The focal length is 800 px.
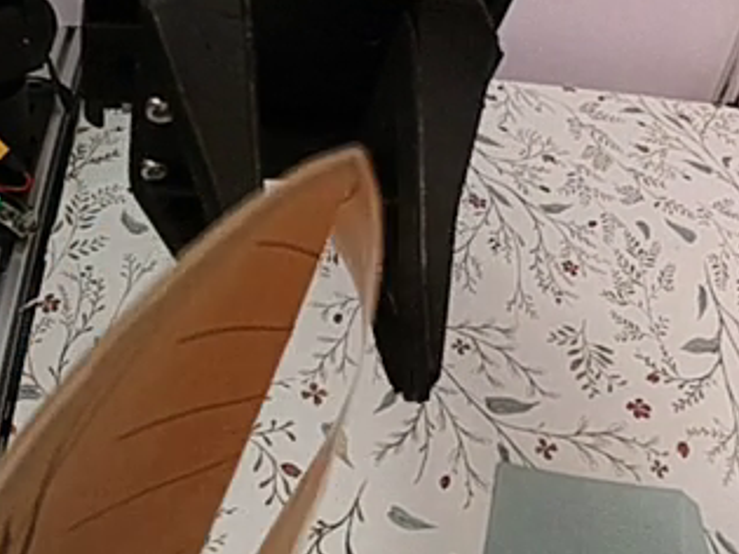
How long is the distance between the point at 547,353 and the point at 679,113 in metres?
0.41

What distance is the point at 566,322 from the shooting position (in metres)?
0.54

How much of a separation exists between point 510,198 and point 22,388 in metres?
0.39

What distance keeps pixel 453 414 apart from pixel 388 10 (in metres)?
0.33

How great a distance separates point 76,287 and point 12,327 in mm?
50

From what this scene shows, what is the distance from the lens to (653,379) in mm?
514

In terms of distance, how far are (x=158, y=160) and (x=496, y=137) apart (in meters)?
0.55

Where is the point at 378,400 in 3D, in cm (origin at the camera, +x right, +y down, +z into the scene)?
(0.6, 7.1, 46.3)

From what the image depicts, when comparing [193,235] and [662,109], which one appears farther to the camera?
[662,109]

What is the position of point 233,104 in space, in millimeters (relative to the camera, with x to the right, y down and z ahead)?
(-25, -32, 144)

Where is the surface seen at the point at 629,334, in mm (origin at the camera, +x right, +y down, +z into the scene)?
(183, 41, 543)

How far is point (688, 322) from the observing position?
56.3 cm

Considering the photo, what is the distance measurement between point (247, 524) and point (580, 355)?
9.83 inches

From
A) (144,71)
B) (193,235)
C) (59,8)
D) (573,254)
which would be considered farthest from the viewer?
(59,8)

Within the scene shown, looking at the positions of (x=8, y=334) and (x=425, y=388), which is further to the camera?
(x=8, y=334)

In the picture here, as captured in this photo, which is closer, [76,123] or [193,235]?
[193,235]

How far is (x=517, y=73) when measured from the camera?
0.84 m

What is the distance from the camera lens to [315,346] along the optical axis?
1.584 ft

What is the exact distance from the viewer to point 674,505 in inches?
17.44

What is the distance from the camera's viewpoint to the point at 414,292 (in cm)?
15.4

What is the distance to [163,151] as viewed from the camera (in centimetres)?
17.8

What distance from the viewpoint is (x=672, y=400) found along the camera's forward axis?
50.5 cm

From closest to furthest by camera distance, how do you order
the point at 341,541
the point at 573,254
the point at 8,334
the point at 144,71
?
the point at 144,71 < the point at 341,541 < the point at 8,334 < the point at 573,254
